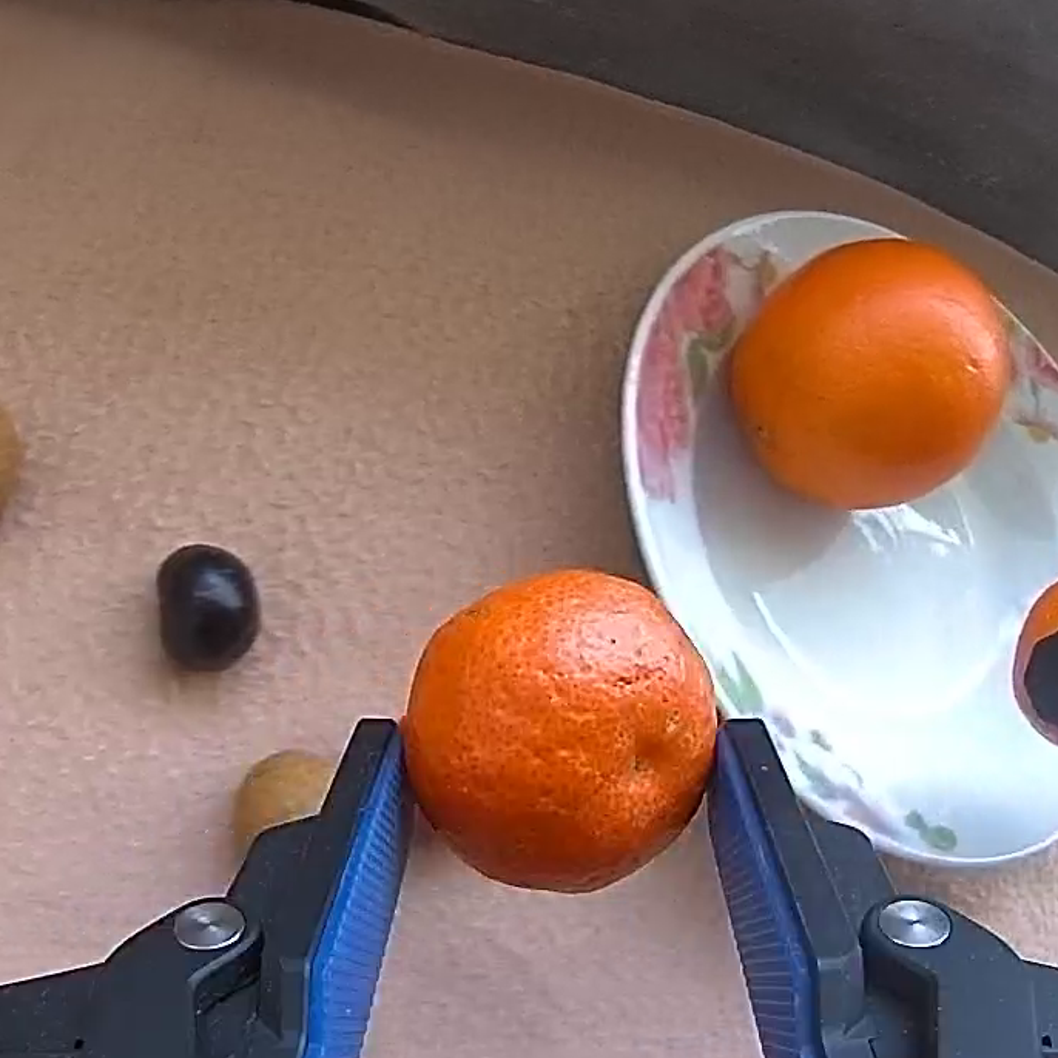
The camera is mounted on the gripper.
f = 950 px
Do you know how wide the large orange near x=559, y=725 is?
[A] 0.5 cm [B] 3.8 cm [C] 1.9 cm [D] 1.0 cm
[B] 3.8 cm
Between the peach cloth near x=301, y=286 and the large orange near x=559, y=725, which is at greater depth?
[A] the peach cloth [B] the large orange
[A] the peach cloth
